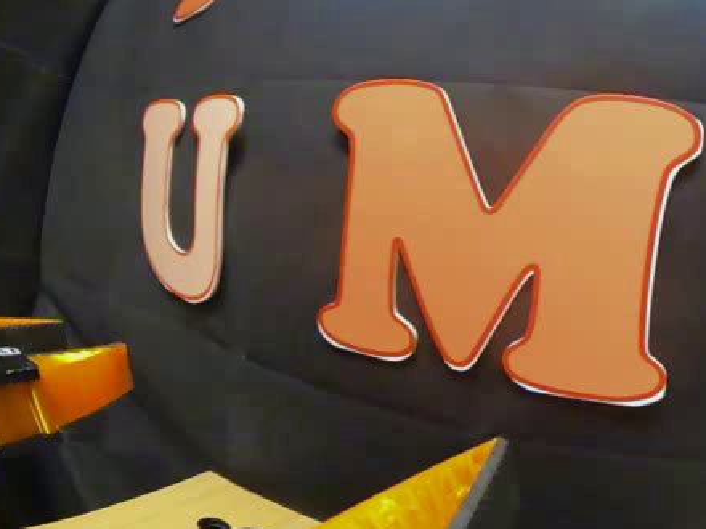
Query: How far is the spot at (493, 95) away from the spot at (299, 438) in inches? Return JSON.
Result: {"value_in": 20.2}
Query: how much deeper in the frame is the spot at (299, 438) than the spot at (377, 56)
Give it in inches. Return JSON.
Result: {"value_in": 6.4}
Query: How far off is the spot at (344, 507) from whoever took this picture in inches? Return JSON.
Result: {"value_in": 25.7}
Query: Estimate depth: the spot at (547, 342). Give it in inches. Return JSON.
Result: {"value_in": 16.3}
